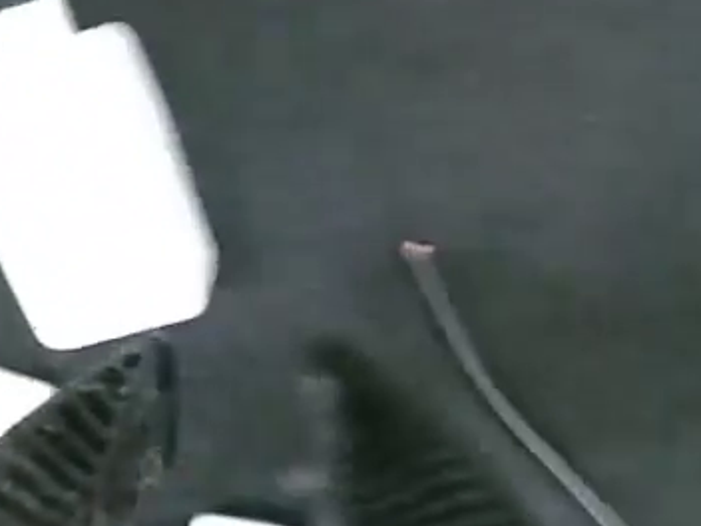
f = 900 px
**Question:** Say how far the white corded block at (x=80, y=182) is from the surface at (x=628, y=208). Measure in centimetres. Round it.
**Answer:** approx. 10 centimetres

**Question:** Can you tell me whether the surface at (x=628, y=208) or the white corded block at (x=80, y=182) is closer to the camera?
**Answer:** the white corded block at (x=80, y=182)

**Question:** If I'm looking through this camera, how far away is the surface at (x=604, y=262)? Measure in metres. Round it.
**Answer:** approx. 0.17 metres

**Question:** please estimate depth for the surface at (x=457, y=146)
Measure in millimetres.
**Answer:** approx. 160 millimetres

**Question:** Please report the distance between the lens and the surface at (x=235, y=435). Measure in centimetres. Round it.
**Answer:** approx. 19 centimetres

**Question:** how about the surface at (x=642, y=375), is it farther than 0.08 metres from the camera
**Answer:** yep

